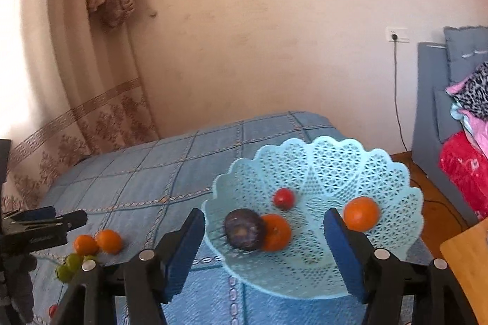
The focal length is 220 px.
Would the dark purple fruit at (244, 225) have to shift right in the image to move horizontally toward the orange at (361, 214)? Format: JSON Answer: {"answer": "yes"}
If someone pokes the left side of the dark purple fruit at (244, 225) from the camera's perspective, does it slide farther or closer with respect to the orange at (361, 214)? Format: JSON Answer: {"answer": "closer"}
